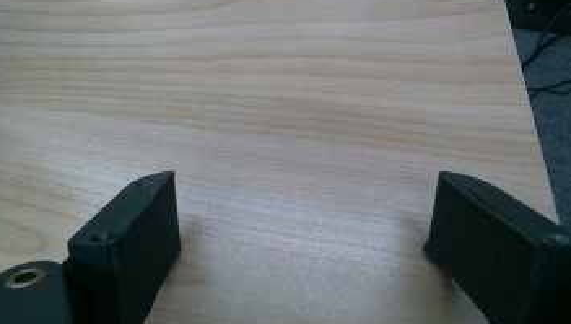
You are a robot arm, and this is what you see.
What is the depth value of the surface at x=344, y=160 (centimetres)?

About 12.0 centimeters

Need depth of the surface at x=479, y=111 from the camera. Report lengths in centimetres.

About 13.2 centimeters

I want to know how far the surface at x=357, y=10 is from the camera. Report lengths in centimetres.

About 16.0 centimeters

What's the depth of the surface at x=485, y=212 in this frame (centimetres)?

About 7.2 centimeters

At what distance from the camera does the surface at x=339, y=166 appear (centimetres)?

About 11.9 centimeters

